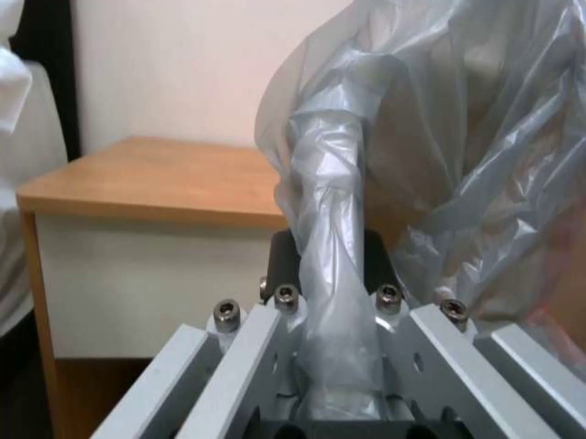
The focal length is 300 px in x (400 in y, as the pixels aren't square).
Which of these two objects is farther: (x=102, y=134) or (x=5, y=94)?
(x=102, y=134)

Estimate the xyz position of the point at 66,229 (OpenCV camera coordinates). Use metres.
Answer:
(-0.246, 0.009, 0.318)

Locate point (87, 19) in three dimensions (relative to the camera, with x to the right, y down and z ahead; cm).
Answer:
(-38.6, -27.8, 55.1)

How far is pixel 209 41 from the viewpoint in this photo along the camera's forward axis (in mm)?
589

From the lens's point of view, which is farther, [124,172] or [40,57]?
[40,57]

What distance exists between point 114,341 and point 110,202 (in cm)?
13.9

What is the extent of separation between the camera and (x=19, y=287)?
0.391 metres

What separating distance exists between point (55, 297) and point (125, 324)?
78 mm

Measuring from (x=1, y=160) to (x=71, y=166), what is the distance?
0.252 ft

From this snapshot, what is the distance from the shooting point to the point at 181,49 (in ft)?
1.920

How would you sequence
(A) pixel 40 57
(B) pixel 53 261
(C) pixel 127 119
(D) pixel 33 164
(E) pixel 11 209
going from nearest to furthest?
1. (B) pixel 53 261
2. (E) pixel 11 209
3. (D) pixel 33 164
4. (A) pixel 40 57
5. (C) pixel 127 119

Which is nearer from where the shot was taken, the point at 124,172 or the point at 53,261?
the point at 53,261

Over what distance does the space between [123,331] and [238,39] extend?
17.79 inches

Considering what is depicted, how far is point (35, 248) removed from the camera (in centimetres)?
31.9

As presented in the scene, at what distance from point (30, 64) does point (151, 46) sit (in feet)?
0.625

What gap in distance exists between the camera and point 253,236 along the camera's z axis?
34.7 centimetres

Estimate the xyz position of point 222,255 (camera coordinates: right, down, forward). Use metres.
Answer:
(-0.083, 0.032, 0.348)

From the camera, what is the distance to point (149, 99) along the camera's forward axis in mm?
599

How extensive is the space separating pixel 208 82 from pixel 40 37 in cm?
27.9

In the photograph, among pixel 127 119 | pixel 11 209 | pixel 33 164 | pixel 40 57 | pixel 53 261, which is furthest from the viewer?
pixel 127 119

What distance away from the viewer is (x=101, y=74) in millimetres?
576

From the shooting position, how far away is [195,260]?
0.346 m

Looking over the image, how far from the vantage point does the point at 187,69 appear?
0.596 m
